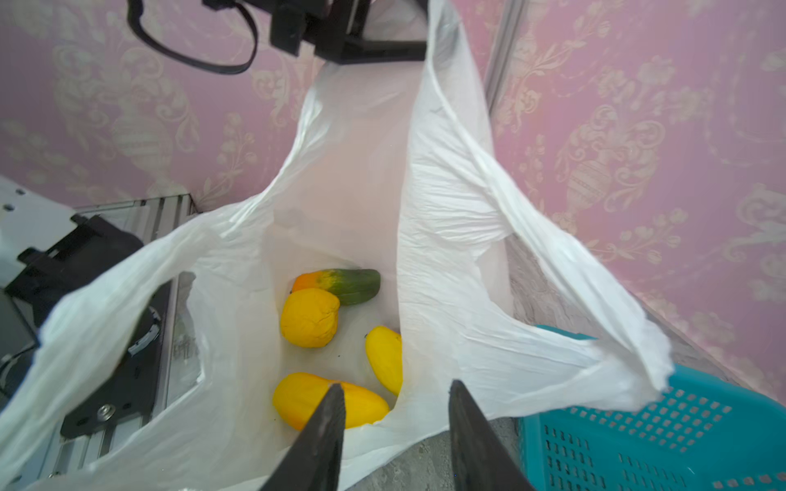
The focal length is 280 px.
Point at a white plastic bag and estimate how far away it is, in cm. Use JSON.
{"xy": [410, 174], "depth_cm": 18.1}
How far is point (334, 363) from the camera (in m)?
0.350
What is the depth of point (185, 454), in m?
0.147
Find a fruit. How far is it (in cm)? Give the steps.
Pixel: (353, 285)
Opposite edges: (293, 286), (379, 287)
Size in pixels = √((379 - 293)² + (287 - 286)²) = 86 px
Real size ≈ 12.2 cm
Depth = focal length × real size / size in pixels = 280 × 12.2 / 86 = 39.7 cm
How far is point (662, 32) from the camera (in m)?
0.441
